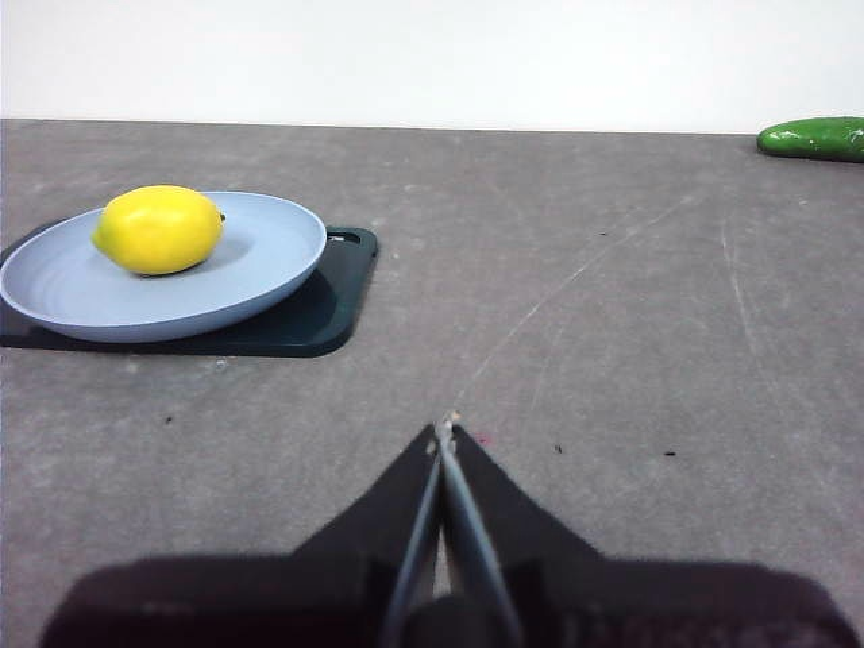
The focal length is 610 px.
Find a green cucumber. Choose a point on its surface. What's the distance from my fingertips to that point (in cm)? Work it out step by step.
Where the fingertips would meet: at (447, 468), depth ≈ 12.3 cm
Green cucumber: at (812, 137), depth ≈ 62.5 cm
Ahead = object depth − fingertip depth = 62.5 − 12.3 = 50.2 cm
Right of the fingertips ≈ 37.6 cm
Down from the fingertips ≈ -21.9 cm
Distance = √(ahead² + right² + down²) = √(50.2² + 37.6² + (-21.9)²) = 66.4 cm
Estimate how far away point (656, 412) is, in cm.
31.6
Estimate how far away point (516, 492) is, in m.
0.098
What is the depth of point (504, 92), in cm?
71.0
